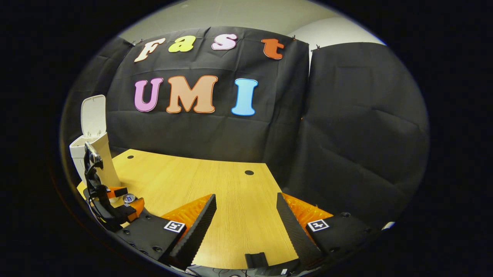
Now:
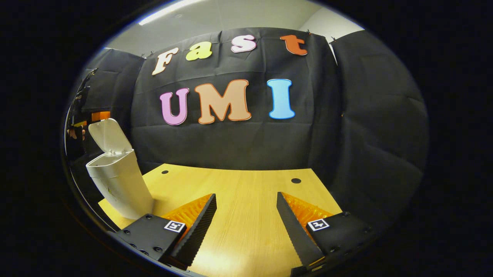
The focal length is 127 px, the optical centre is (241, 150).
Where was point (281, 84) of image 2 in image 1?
[248, 84]
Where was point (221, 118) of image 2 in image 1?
[187, 109]
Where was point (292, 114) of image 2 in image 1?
[252, 112]
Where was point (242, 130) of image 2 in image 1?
[205, 122]
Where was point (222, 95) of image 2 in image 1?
[191, 88]
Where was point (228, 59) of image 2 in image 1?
[206, 55]
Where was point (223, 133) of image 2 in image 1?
[187, 123]
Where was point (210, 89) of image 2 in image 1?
[182, 81]
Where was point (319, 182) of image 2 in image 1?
[269, 175]
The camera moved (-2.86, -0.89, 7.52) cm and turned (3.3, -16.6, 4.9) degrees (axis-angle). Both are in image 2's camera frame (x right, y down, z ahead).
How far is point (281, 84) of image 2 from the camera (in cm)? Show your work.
Same point in image 1: (248, 84)
Lens distortion: too large to triangulate
Depth by eye ≈ 66.5 cm
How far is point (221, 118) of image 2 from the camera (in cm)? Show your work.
Same point in image 1: (187, 109)
Lens distortion: too large to triangulate
Depth by eye ≈ 78.1 cm
